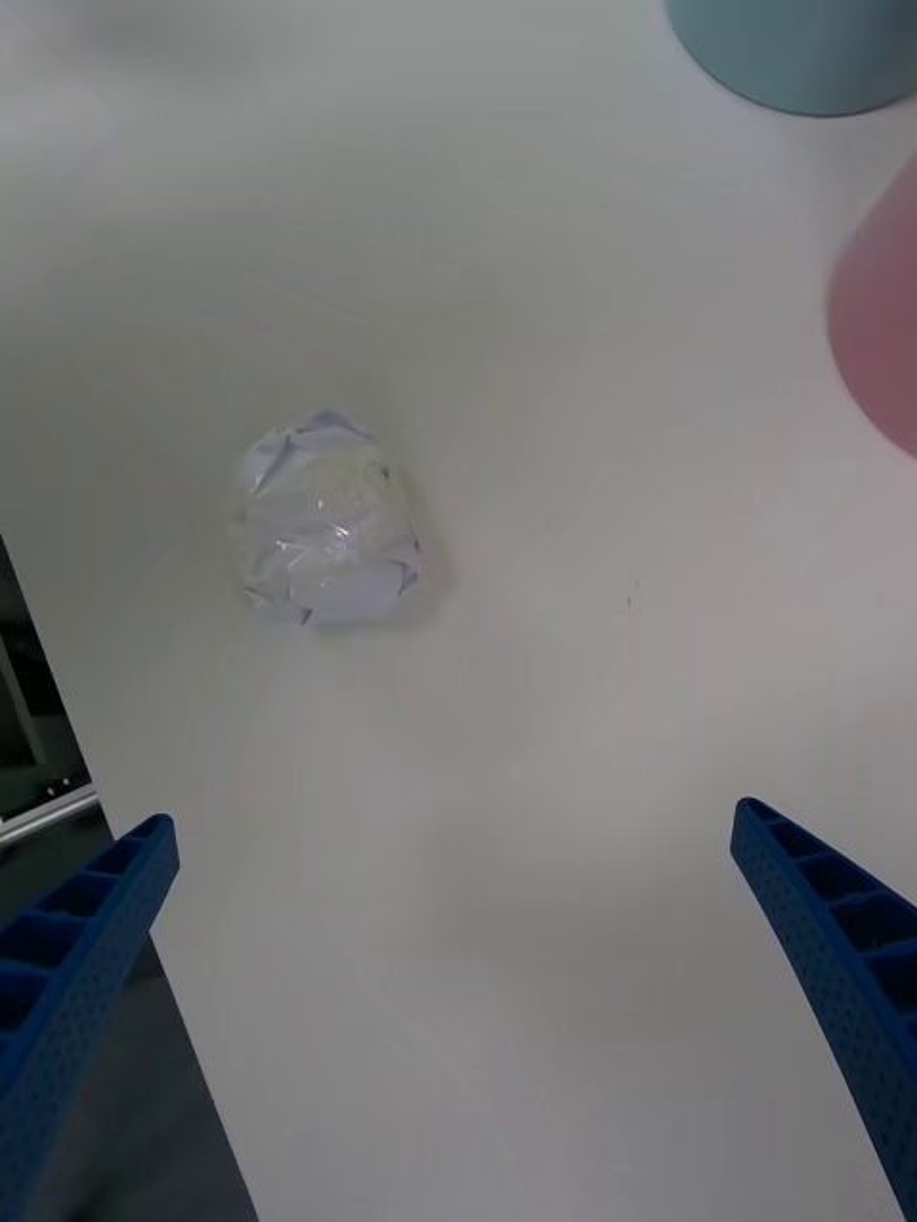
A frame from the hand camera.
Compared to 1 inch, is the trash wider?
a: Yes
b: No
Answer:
a
